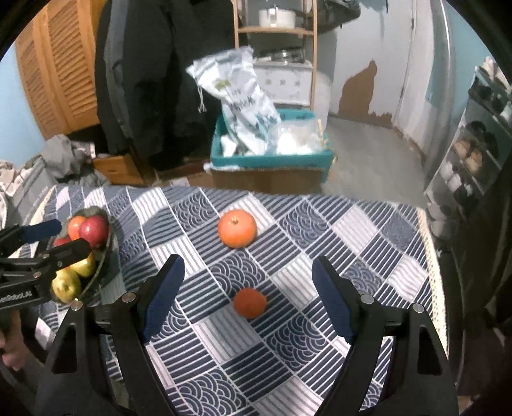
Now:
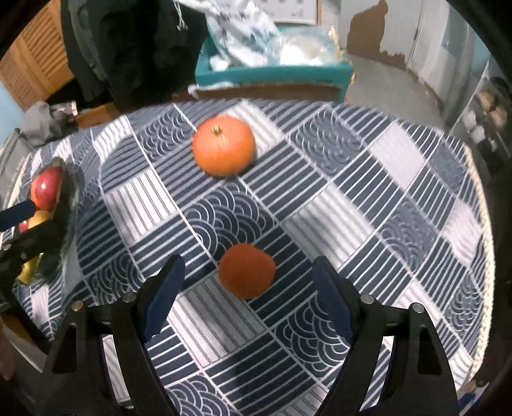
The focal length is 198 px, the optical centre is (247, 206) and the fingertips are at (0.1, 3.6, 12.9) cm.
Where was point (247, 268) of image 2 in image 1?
[251, 301]
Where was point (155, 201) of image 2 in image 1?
[189, 258]
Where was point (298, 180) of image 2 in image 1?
[282, 250]
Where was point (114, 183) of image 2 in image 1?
[157, 242]
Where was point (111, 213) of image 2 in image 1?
[156, 263]
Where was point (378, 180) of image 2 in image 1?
[337, 248]
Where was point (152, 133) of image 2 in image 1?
[184, 208]
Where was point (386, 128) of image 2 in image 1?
[346, 211]
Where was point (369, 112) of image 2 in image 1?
[336, 200]
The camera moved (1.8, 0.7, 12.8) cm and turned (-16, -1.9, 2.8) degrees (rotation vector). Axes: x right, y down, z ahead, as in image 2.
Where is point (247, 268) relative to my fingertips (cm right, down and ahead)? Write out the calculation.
Same point in image 1: (251, 301)
Lens distortion: too large to triangulate
Depth by eye: about 14.1 cm
Right of the camera = (x - centre x) * depth / focal length = (247 - 247) * 14.1 / 198 = 0.0 cm
Down from the camera = (y - centre y) * depth / focal length = (268 - 206) * 14.1 / 198 = 4.4 cm
Offset = (right, down, depth) - fingertips = (0.0, 4.4, 14.1) - (0.1, 3.6, 12.9) = (-0.1, 0.8, 1.2) cm
Between the fingers? maybe
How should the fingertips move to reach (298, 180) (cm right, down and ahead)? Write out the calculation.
Same point in image 1: (282, 250)
Lens distortion: too large to triangulate
Depth by eye: about 20.4 cm
Right of the camera: about 5.4 cm
Down from the camera: about -2.9 cm
Offset = (right, down, depth) - fingertips = (5.4, -2.9, 20.4) - (0.1, 3.6, 12.9) = (5.3, -6.5, 7.5) cm
Between the fingers? no
